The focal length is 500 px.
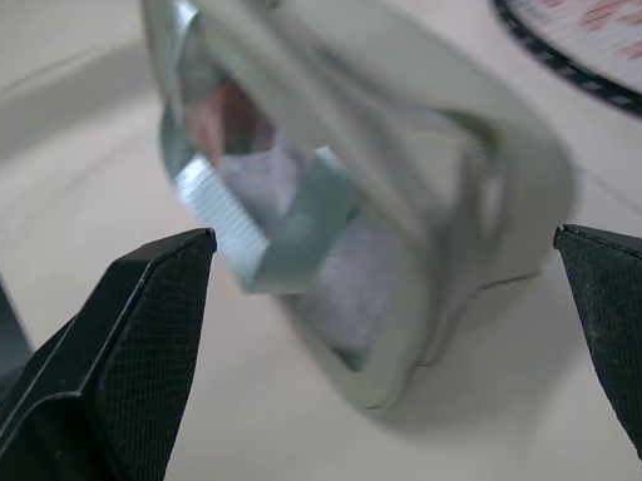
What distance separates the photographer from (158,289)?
7.5cm

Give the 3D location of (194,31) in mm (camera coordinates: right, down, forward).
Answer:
(-58, -96, 226)

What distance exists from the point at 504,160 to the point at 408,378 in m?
0.097

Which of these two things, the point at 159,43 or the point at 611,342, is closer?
the point at 611,342

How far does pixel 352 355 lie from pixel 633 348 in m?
0.161

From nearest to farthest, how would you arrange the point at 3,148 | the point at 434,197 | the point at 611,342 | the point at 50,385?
the point at 50,385, the point at 611,342, the point at 434,197, the point at 3,148

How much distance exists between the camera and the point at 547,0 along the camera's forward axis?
48.9cm

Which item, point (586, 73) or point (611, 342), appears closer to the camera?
point (611, 342)

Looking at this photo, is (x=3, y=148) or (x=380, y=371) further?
(x=3, y=148)

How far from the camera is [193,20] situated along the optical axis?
220mm

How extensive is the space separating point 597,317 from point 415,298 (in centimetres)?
7.9

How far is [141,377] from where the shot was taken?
0.225 feet

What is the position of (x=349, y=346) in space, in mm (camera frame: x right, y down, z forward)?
(13, 48, 228)

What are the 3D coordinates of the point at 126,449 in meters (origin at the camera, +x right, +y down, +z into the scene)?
(-0.025, 0.027, 0.065)

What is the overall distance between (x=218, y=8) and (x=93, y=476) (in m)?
0.187

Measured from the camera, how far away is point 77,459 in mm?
61

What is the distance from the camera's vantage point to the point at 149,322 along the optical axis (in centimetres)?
7.2

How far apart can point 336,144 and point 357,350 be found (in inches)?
4.01

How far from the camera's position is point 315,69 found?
0.180 m

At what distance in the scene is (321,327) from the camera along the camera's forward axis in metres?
0.241

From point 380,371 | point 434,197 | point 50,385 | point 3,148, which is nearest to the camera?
point 50,385

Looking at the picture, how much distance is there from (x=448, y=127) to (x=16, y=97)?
0.376m

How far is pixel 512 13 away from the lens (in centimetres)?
46.0
